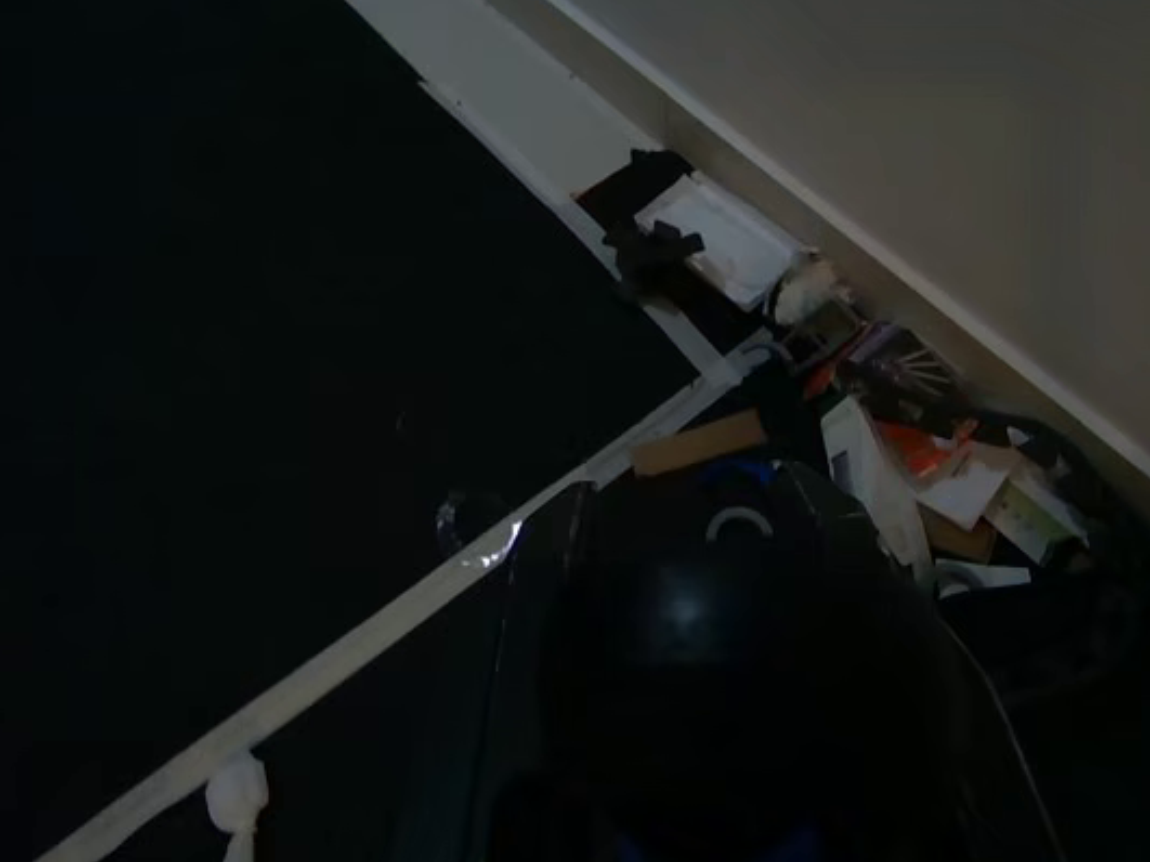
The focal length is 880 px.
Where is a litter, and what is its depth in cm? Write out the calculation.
Position in the image: (889, 471)
Opposite edges: (827, 412), (930, 570)
Apparent size = √((930 - 827)² + (570 - 412)²) = 189 px
Physical size ≈ 16.3 cm
Depth = focal length · physical size / apparent size = 880 · 16.3 / 189 = 75.9 cm
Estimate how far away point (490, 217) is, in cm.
104.5
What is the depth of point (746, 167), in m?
0.96
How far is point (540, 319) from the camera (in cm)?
96.5
